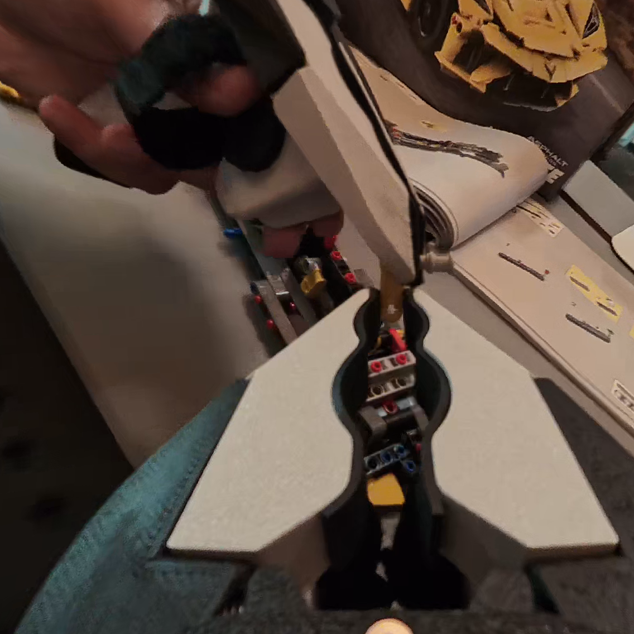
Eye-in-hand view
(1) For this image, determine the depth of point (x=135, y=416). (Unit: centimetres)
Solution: ~19.6 cm
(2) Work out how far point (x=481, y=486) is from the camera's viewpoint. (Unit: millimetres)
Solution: ~67 mm
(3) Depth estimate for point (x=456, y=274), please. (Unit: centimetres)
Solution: ~32.4 cm
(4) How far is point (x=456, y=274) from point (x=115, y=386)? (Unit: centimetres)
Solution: ~23.0 cm
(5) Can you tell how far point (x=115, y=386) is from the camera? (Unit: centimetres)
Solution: ~20.1 cm
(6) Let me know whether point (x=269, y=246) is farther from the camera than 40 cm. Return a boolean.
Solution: false
